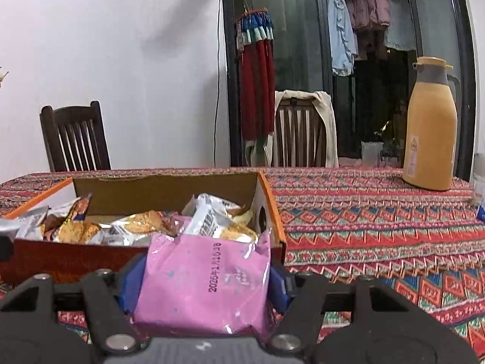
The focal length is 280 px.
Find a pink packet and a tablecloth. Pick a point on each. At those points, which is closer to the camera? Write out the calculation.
Pink packet: at (204, 283), depth ~ 11.5 cm
Tablecloth: at (374, 253), depth ~ 30.7 cm
Depths: 11.5 < 30.7
Closer to the camera: pink packet
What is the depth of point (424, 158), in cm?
49.7
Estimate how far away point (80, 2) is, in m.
1.033
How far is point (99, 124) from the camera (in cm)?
128.0
